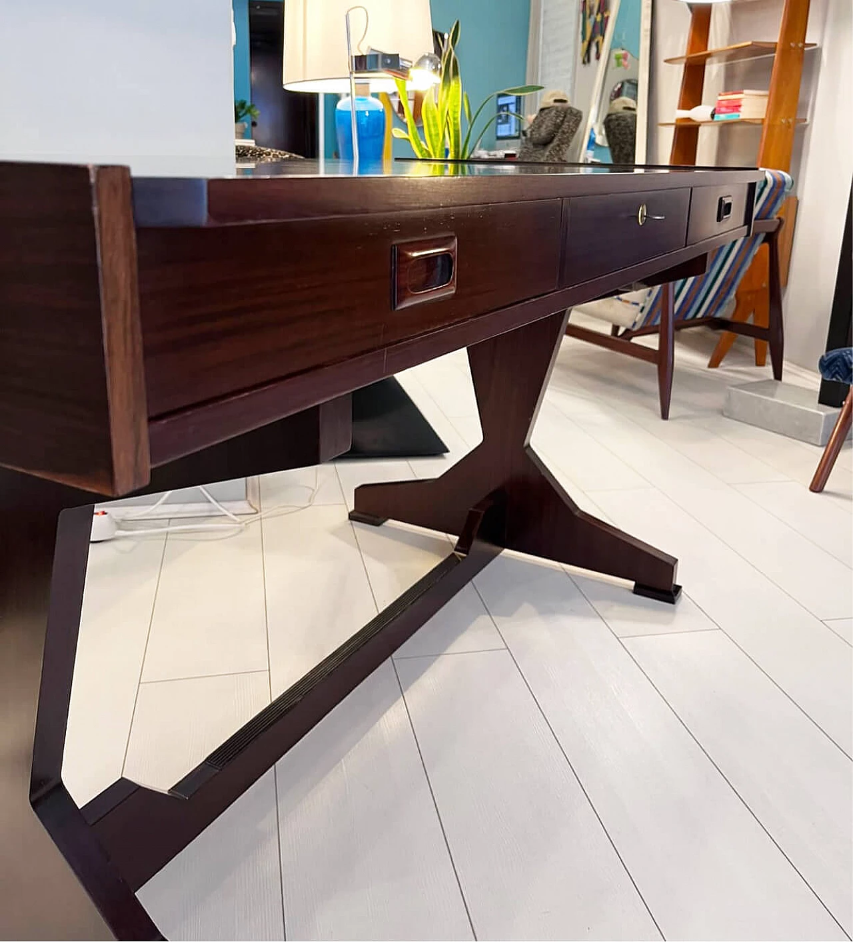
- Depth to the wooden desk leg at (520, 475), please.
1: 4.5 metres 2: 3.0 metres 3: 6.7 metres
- 2
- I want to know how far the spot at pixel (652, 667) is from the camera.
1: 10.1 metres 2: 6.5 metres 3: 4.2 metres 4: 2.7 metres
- 4
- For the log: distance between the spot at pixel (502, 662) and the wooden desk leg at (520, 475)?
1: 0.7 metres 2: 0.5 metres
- 2
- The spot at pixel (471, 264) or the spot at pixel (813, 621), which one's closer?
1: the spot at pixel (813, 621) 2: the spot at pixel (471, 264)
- 2
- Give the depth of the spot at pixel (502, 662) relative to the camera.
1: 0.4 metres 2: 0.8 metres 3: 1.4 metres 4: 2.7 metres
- 4
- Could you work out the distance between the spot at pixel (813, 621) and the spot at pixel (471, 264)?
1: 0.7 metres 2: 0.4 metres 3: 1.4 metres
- 3
